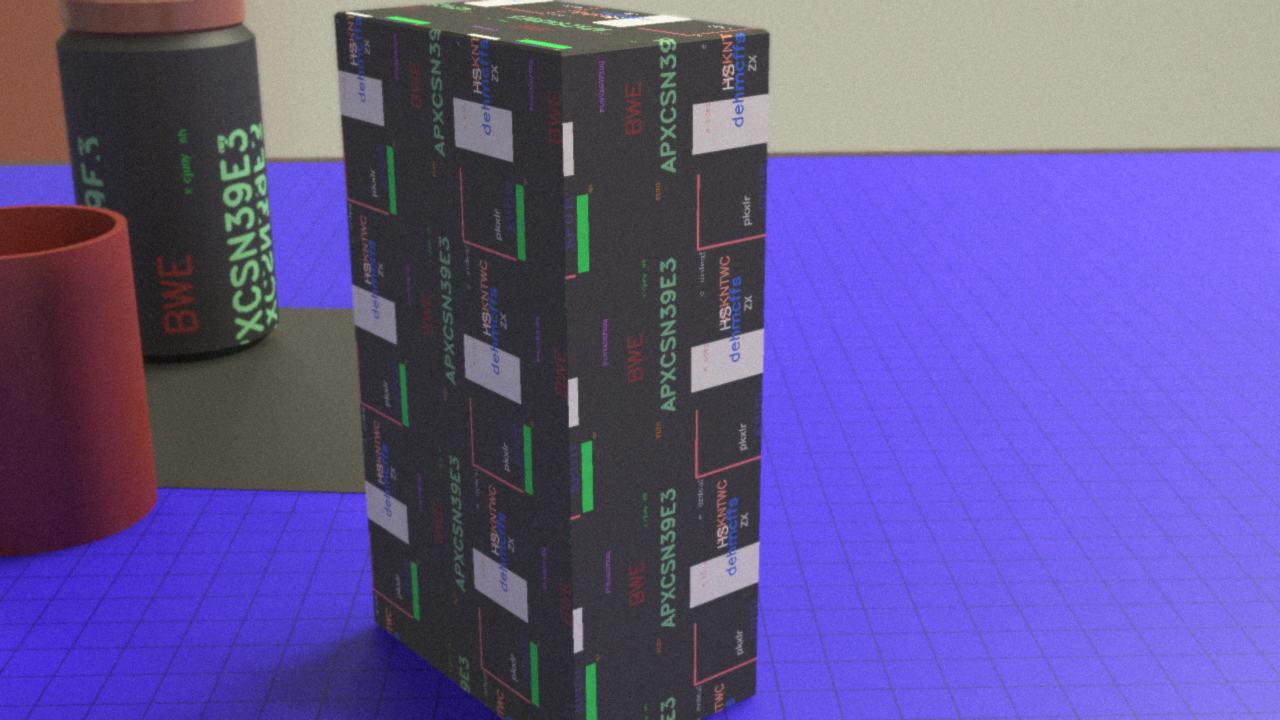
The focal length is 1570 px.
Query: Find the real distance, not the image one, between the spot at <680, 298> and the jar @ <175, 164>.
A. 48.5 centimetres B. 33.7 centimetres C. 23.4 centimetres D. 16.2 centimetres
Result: B
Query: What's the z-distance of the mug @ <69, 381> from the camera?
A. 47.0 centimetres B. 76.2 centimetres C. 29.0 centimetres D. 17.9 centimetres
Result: A
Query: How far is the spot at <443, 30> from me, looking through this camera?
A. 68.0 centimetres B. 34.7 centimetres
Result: B
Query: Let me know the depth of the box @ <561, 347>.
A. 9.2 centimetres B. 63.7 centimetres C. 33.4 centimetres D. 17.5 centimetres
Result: C
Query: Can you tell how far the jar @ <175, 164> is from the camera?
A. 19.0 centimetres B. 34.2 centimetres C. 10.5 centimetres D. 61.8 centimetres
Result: D
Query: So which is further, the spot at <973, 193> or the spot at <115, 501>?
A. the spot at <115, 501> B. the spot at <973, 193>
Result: B
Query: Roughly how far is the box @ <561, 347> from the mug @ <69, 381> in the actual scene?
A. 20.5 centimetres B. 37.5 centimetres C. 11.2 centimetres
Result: A
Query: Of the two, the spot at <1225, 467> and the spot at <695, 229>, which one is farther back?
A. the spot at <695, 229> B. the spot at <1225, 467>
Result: B
